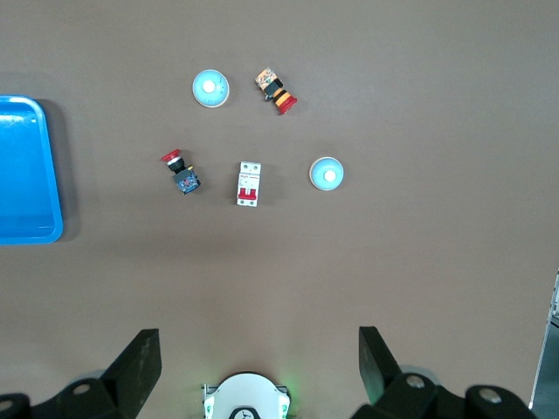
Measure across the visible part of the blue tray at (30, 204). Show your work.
Physical span ≈ 25.7 cm
Edge pixels: (31, 99), (31, 243)
Span in pixels = 243 - 99 = 144 px
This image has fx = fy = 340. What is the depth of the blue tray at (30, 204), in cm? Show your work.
Depth = focal length × physical span / span in pixels = 340 × 25.7 / 144 = 60.7 cm
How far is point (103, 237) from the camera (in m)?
0.655
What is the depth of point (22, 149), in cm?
60.8
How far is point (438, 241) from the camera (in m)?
0.691
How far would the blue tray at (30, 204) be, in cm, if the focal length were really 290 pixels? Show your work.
Depth = focal length × physical span / span in pixels = 290 × 25.7 / 144 = 51.8 cm
